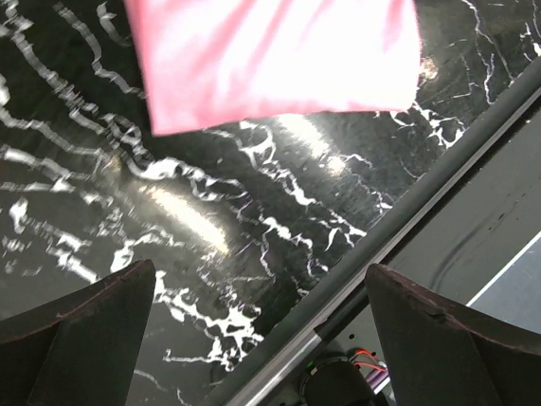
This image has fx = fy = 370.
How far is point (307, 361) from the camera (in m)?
0.368
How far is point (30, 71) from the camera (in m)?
0.232
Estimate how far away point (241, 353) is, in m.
0.353
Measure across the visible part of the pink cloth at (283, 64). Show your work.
Actual size ≈ 19.4 cm
Endpoints: (140, 64), (419, 64)
Apparent size = 419 - 140 = 279 px
